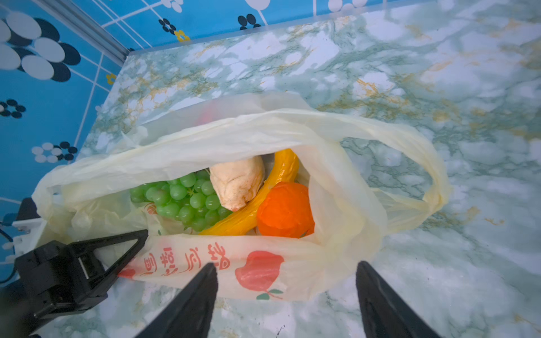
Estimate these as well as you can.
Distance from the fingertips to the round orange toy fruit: 98 millimetres.
